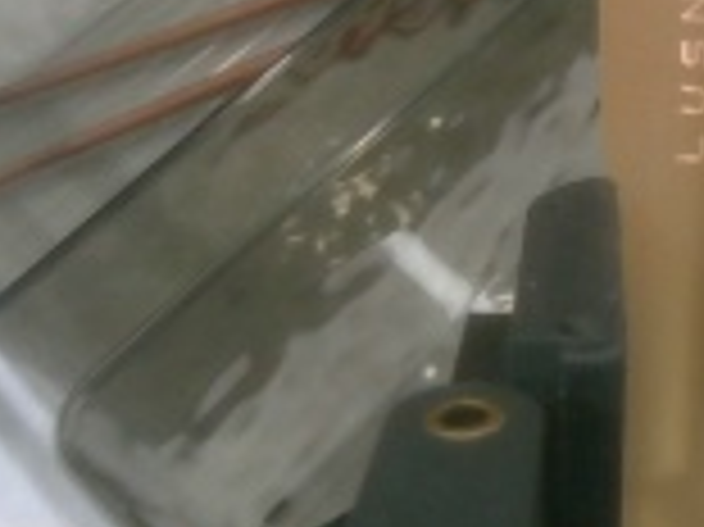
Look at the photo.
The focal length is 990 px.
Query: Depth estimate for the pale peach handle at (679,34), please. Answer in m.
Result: 0.085 m
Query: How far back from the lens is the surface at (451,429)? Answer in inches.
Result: 2.7 in
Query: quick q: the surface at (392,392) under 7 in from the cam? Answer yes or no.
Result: no
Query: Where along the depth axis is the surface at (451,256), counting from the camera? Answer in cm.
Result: 24.3 cm
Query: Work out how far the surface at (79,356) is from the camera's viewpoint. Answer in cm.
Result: 21.5 cm
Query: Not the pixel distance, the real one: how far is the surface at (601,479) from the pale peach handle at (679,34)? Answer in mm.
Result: 41 mm
